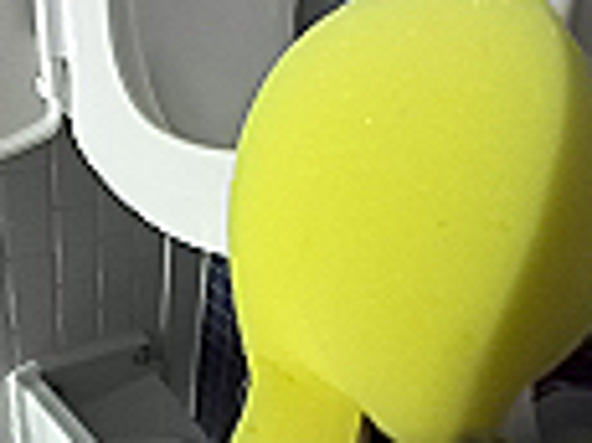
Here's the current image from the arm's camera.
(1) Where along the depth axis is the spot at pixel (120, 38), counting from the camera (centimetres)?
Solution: 43.8 centimetres
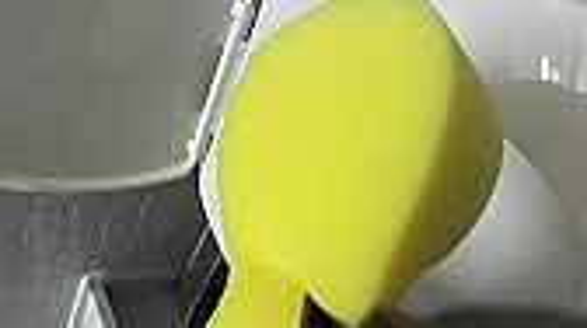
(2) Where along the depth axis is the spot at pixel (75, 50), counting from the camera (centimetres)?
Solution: 34.6 centimetres
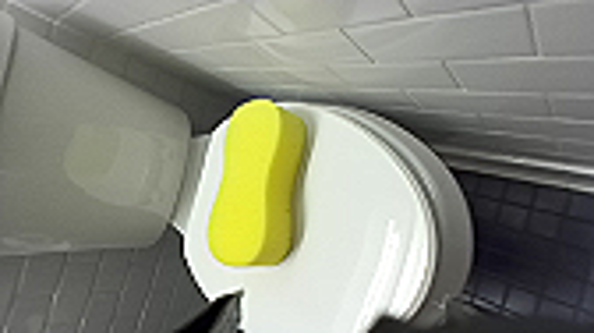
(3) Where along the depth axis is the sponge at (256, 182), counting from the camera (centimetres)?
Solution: 42.4 centimetres
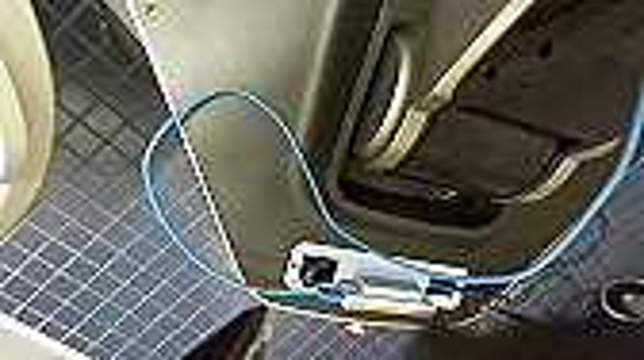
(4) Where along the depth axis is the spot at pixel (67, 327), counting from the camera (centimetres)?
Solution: 68.6 centimetres
